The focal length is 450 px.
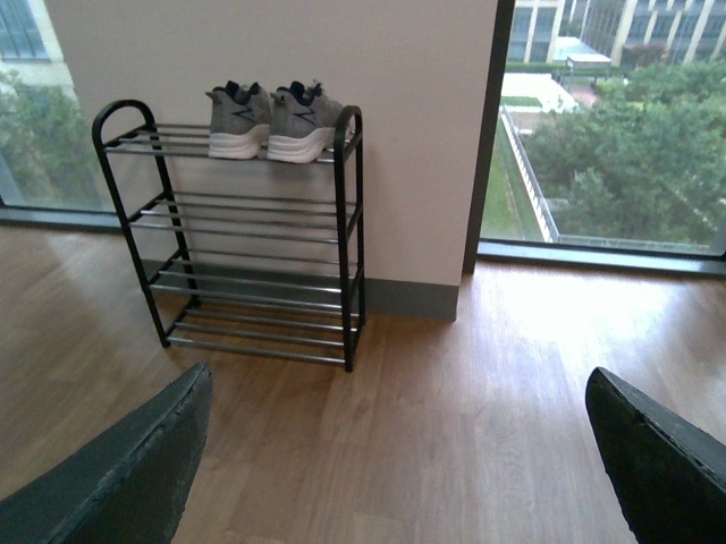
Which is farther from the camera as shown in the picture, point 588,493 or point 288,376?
point 288,376

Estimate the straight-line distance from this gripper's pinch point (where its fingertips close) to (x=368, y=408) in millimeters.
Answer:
912

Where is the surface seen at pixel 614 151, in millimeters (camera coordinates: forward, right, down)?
(1254, 702, -354)

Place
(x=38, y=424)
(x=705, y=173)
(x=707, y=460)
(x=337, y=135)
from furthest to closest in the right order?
(x=705, y=173)
(x=38, y=424)
(x=337, y=135)
(x=707, y=460)

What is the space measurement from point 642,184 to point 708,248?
0.30m

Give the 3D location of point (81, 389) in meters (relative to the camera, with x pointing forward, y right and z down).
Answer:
(1.057, -0.667, 0.265)

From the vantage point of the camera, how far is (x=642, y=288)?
4.278 feet

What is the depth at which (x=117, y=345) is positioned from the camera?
1.19 m

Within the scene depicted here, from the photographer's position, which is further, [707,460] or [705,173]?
[705,173]

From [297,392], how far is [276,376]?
2.91 inches

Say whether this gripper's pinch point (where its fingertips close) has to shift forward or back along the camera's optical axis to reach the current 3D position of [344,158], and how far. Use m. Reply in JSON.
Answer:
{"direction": "forward", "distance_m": 0.695}

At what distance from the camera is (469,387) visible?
1.02 meters

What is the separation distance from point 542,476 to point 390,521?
0.30 m

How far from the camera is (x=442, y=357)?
110.3 centimetres

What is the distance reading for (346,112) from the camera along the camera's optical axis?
798mm

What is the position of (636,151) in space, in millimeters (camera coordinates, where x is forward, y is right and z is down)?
(1243, 760, -351)

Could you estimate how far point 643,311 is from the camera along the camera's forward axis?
1.23 m

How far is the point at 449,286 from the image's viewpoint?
115.7cm

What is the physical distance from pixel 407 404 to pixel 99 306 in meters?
0.97

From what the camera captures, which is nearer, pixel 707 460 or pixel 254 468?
pixel 707 460

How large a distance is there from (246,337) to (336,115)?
0.63 m

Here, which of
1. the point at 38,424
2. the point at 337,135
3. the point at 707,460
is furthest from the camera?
the point at 38,424

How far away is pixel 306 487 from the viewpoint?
0.83 meters

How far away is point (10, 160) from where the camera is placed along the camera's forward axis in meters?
1.59

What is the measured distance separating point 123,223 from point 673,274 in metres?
1.52

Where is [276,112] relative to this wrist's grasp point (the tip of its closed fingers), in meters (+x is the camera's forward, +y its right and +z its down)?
(0.681, -0.159, -0.308)

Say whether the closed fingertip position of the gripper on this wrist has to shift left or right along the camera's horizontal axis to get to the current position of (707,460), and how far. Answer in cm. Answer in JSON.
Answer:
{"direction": "right", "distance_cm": 4.6}
